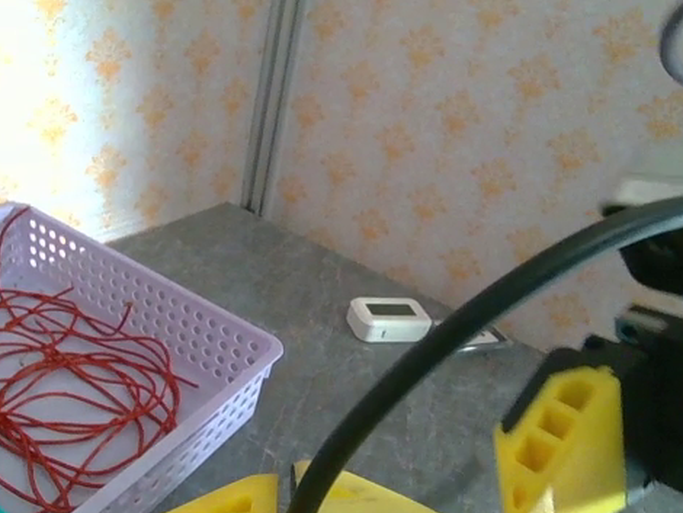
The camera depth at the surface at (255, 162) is 34.6 inches.
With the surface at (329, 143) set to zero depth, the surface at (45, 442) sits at -17.1 inches.
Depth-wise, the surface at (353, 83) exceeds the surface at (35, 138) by 9.2 inches.
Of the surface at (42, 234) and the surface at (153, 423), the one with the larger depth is the surface at (42, 234).
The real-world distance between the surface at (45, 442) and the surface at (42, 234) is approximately 9.1 inches.
